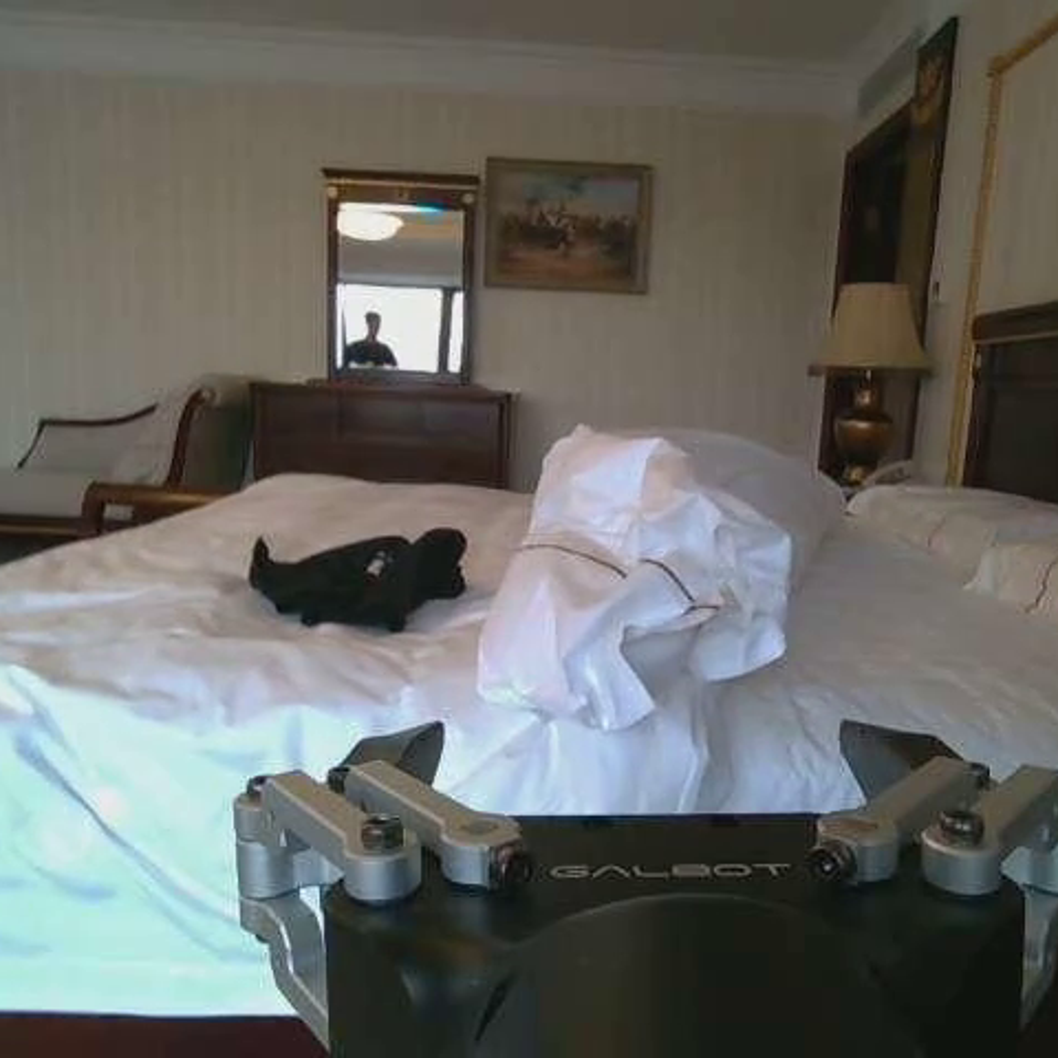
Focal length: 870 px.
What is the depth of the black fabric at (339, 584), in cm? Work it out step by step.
True size ≈ 26.4 cm
Opposite edges: (261, 590), (461, 576)
Apparent size = sqrt((461 - 261)^2 + (590 - 576)^2) = 200 px
Depth = focal length * true size / apparent size = 870 * 26.4 / 200 = 114.8 cm
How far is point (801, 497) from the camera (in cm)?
154.4
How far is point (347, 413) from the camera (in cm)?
390.4
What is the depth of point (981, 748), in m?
0.899
